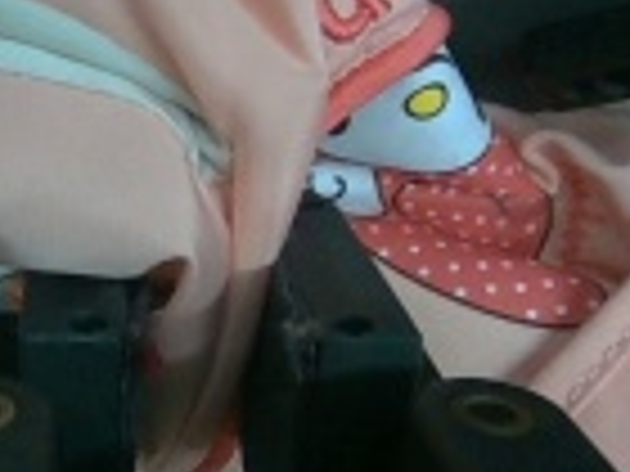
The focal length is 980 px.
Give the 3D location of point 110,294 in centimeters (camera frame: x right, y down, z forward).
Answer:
(-1.8, 0.5, 8.3)

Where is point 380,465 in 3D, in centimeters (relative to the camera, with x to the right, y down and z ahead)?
(0.5, 1.9, 8.2)

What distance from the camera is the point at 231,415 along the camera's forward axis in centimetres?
9.9

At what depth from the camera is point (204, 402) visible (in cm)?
9.8

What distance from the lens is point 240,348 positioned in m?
0.095

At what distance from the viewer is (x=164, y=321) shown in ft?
0.296

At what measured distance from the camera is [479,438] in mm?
73

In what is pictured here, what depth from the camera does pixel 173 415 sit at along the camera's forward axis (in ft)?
0.317

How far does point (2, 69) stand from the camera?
3.10 inches

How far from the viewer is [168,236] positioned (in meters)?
0.086

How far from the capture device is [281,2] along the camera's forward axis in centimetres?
9.6

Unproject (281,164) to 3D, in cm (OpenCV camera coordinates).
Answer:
(-0.4, -0.7, 9.4)
